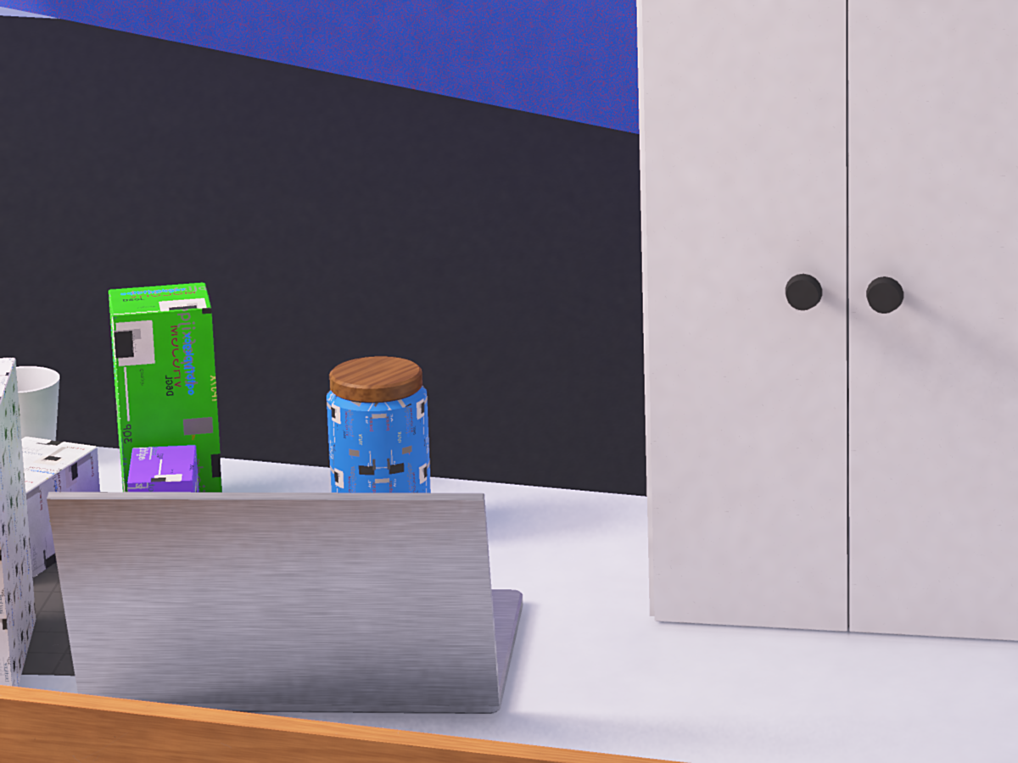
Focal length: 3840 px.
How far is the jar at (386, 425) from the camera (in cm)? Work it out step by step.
Physical size ~ 8.0 cm
Opposite edges: (328, 428), (428, 423)
Size in the image = sqrt((428 - 328)**2 + (428 - 423)**2) = 100 px
Distance from the camera = focal length * physical size / size in the image = 3840 * 8.0 / 100 = 307.2 cm
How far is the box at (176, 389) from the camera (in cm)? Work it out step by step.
Physical size ~ 8.2 cm
Opposite edges: (115, 394), (215, 387)
Size in the image = sqrt((215 - 115)**2 + (394 - 387)**2) = 100 px
Distance from the camera = focal length * physical size / size in the image = 3840 * 8.2 / 100 = 314.9 cm
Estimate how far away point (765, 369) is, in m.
2.879
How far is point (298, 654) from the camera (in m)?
2.798
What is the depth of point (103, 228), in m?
6.621
